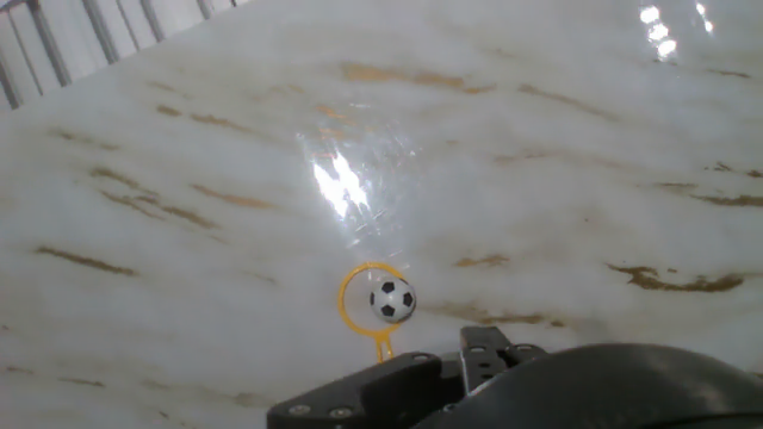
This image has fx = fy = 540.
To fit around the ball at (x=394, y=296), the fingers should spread 3cm.
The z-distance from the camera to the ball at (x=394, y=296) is 41cm.
